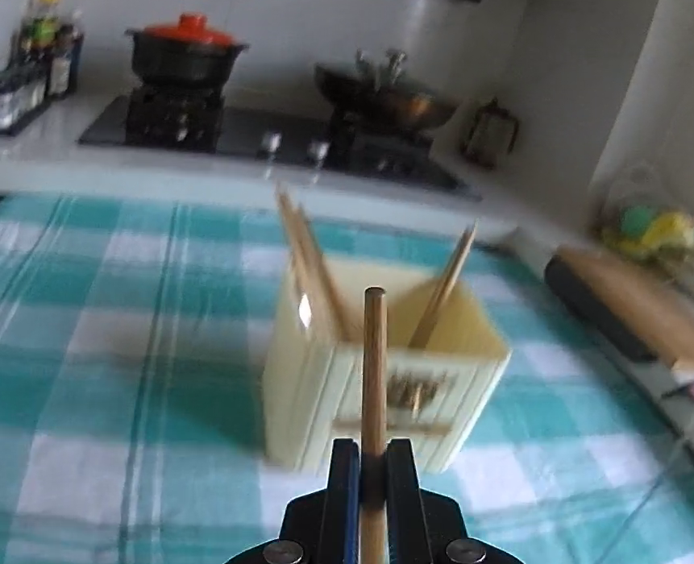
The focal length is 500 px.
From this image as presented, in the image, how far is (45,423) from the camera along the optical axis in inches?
12.85

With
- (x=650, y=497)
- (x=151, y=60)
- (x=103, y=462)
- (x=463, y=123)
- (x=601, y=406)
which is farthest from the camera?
(x=463, y=123)

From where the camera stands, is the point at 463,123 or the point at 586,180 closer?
the point at 586,180

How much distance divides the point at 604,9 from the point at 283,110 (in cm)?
84.5

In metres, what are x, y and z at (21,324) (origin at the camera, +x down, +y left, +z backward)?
(0.034, 0.319, -0.411)

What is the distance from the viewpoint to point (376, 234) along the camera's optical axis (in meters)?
0.797

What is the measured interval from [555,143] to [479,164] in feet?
0.806

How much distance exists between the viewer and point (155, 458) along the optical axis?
1.097 ft

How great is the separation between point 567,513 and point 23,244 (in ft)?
2.199

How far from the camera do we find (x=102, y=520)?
27.5 cm

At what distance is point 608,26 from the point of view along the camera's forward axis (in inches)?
37.01

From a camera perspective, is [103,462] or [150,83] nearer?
[103,462]

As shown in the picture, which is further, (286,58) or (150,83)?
(286,58)

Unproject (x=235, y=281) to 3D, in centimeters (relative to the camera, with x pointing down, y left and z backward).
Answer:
(-0.2, 13.1, -57.7)

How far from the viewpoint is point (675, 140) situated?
3.110 ft

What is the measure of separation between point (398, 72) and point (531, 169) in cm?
43.7

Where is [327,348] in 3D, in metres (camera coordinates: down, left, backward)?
(0.041, 0.012, -0.304)

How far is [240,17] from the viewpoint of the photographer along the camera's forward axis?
108.0cm

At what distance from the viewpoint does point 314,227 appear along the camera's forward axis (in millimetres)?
761

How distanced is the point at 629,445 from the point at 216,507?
459 mm

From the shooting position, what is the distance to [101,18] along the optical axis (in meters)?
0.975

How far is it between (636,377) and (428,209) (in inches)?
17.03

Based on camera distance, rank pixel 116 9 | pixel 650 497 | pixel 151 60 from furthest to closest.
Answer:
1. pixel 116 9
2. pixel 151 60
3. pixel 650 497
